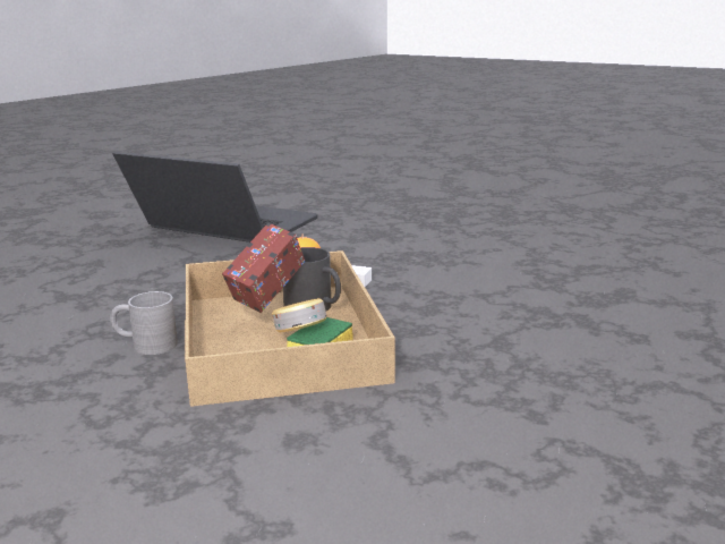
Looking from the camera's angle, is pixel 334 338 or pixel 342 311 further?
pixel 342 311

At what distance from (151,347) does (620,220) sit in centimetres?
120.3

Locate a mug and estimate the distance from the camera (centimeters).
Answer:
[313,280], 134.2 centimeters

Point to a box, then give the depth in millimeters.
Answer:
[264, 266], 1237 millimeters

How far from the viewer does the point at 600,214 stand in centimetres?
193.5

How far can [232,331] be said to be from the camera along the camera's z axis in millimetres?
1304

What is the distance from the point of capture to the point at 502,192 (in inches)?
85.05

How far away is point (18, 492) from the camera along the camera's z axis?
35.14 inches

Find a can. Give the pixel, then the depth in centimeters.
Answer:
(299, 315), 117.7 centimeters

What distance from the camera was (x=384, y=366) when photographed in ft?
3.677

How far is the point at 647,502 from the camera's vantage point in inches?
34.30

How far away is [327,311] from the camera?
1381 millimetres

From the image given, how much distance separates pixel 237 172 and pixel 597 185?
3.660 ft

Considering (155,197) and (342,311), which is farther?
(155,197)

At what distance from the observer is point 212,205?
173.3 cm

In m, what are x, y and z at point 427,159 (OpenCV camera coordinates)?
(0.219, -0.381, 2.584)

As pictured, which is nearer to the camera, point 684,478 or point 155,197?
point 684,478

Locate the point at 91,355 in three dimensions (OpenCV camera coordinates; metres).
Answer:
(-0.445, 0.136, 1.231)

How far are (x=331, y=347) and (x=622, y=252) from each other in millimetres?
850

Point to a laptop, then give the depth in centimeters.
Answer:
[201, 197], 173.0 centimeters

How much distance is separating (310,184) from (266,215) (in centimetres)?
38.5
